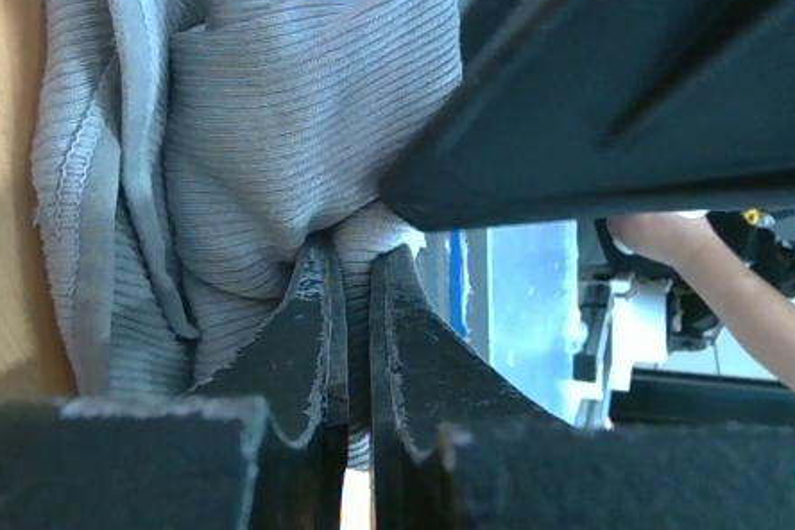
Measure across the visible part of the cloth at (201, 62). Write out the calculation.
Real size ≈ 6.2 cm
Edge pixels: (46, 63), (458, 62)
Size in the image = √((458 − 46)² + (63 − 62)²) = 412 px
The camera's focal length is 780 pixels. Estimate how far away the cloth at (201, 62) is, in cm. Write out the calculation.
Distance from the camera = focal length × real size ÷ size in the image = 780 × 6.2 ÷ 412 = 11.7 cm
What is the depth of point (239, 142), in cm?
12.2
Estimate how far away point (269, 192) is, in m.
0.122
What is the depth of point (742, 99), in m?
0.116
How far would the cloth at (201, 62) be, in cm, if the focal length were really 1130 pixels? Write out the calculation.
Distance from the camera = focal length × real size ÷ size in the image = 1130 × 6.2 ÷ 412 = 17.0 cm
